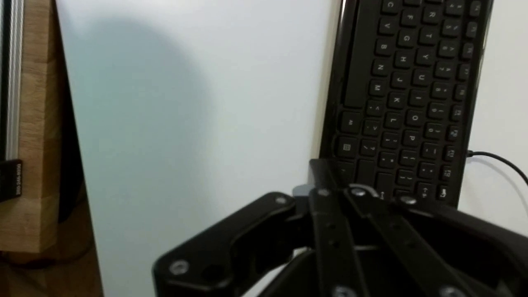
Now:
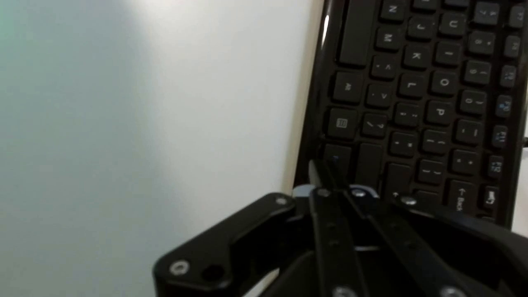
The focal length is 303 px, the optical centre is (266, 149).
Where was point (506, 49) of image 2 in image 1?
[456, 94]
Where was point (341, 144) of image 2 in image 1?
[346, 161]
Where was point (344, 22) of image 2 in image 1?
[347, 76]
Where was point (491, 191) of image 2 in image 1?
[443, 189]
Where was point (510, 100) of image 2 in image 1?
[458, 129]
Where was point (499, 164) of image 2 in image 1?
[449, 171]
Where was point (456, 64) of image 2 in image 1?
[423, 105]
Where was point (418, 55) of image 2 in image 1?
[398, 99]
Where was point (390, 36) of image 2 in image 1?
[379, 86]
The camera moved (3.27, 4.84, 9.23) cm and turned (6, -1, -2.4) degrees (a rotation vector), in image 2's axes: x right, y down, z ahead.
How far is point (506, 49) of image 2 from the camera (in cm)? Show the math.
Match in image 1: (456, 94)
Lens distortion: small
Corrected for the turn = (456, 94) rotated by (-6, 1, 2.4) degrees = (463, 134)
Disparity in y = 134 - 49 = 85 px
Pixels from centre = 134 - 149 = -15 px
Depth = (focal length * move down - pixels from centre * move ahead) / disparity = (303 * 4.84 - (-15) * 9.23) / 85 = (1466.52 - (-138.45)) / 85 = 1604.97 / 85 = 18.9 cm
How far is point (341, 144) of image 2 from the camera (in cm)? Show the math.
Match in image 1: (346, 161)
Lens distortion: small
Corrected for the turn = (346, 161) rotated by (-6, 1, 2.4) degrees = (351, 197)
Disparity in y = 197 - 144 = 53 px
Pixels from centre = 197 - 149 = 48 px
Depth = (focal length * move down - pixels from centre * move ahead) / disparity = (303 * 4.84 - 48 * 9.23) / 53 = (1466.52 - 443.04) / 53 = 1023.48 / 53 = 19.3 cm
